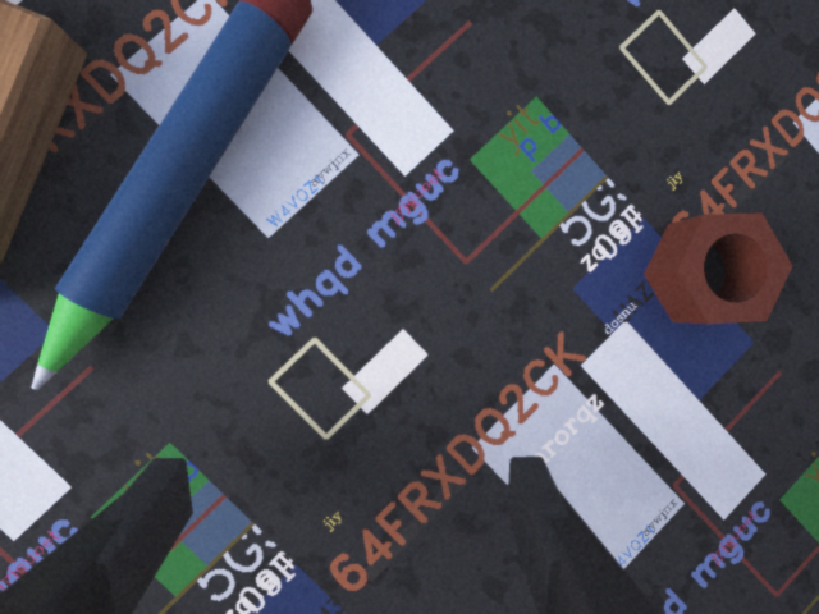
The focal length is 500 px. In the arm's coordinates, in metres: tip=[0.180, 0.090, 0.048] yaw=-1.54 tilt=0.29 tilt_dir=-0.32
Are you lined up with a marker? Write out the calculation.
Marker: pixel (169, 175)
Spot straight below the gripper: (350, 461)
Gap right in the image ≈ -0.047 m
Gap up in the image ≈ 0.080 m
Image right, in the arm's axes = (cos(yaw), sin(yaw)) = (cos(-1.54), sin(-1.54)) = (0.031, -1.000)
Image up, in the arm's axes = (-sin(yaw), cos(yaw)) = (1.000, 0.031)
Move = gap right · image right + gap up · image up = -0.047 · (0.031, -1.000) + 0.080 · (1.000, 0.031) = (0.079, 0.049) m
Goal = tip + move = (0.180, 0.090) + (0.079, 0.049) = (0.259, 0.139) m
Distance to move = √(0.079² + 0.049²) = 0.093 m
Lined up (within 0.02 m)? 0.093 ≥ 0.02, so no
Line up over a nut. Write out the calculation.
Nut: pixel (742, 262)
Spot straight below the gripper: (350, 461)
Gap right in the image ≈ 0.123 m
Gap up in the image ≈ 0.060 m
Image right, in the arm's axes = (cos(yaw), sin(yaw)) = (cos(-1.54), sin(-1.54)) = (0.031, -1.000)
Image up, in the arm's axes = (-sin(yaw), cos(yaw)) = (1.000, 0.031)
Move = gap right · image right + gap up · image up = 0.123 · (0.031, -1.000) + 0.060 · (1.000, 0.031) = (0.064, -0.121) m
Goal = tip + move = (0.180, 0.090) + (0.064, -0.121) = (0.244, -0.031) m
Distance to move = √(0.064² + (-0.121)²) = 0.137 m
Lined up before moving (within 0.02 m)? 0.137 ≥ 0.02, so no
